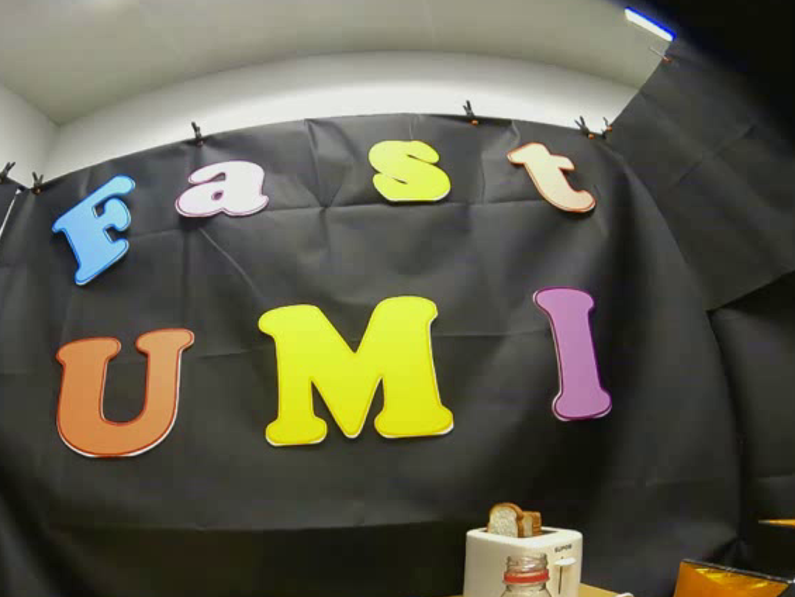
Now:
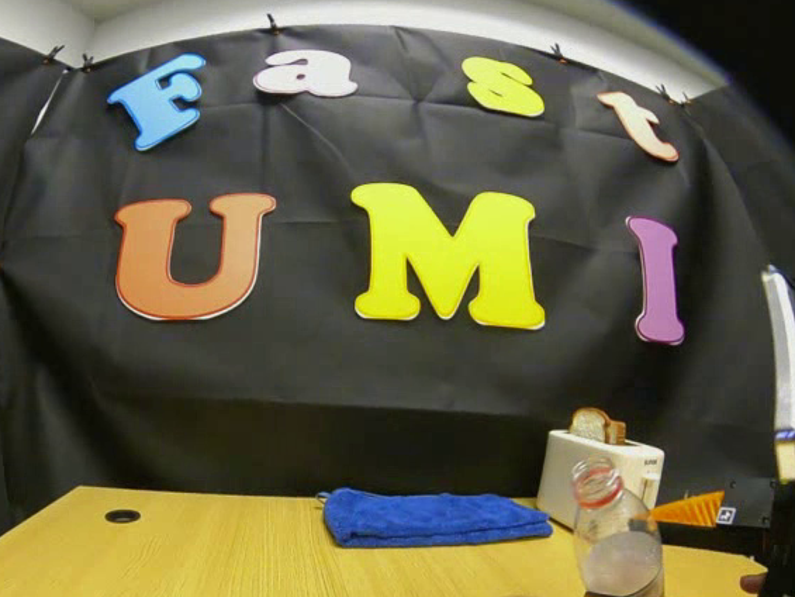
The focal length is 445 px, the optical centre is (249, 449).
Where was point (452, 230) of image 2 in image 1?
[354, 346]
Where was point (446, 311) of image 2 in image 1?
[353, 430]
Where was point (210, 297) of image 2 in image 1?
[137, 434]
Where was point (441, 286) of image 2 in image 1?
[345, 405]
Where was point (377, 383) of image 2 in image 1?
[290, 504]
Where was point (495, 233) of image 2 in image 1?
[398, 341]
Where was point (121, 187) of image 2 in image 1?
[62, 324]
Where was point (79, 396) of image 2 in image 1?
[30, 521]
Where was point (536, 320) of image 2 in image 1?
[444, 424]
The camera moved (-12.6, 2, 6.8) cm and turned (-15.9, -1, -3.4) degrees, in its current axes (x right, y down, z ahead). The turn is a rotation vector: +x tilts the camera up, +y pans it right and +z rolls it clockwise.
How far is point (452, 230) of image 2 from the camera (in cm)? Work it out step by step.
Match in image 1: (354, 346)
Lens distortion: too large to triangulate
Depth ≈ 63.5 cm
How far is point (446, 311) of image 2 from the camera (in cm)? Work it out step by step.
Match in image 1: (353, 430)
Lens distortion: too large to triangulate
Depth ≈ 66.5 cm
